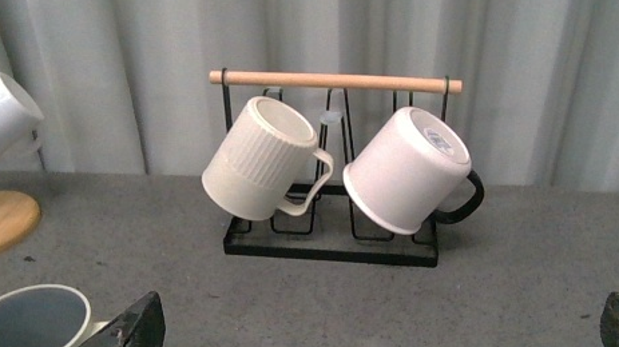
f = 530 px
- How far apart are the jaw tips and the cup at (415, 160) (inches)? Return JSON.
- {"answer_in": 14.6}
